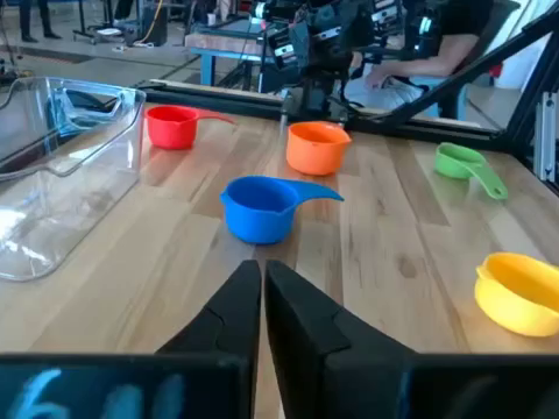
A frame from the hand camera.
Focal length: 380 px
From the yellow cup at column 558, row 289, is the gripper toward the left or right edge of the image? left
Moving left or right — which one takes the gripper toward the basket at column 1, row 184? left
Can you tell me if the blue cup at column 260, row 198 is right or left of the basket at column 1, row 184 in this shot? right
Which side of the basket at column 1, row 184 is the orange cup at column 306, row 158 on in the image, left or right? right
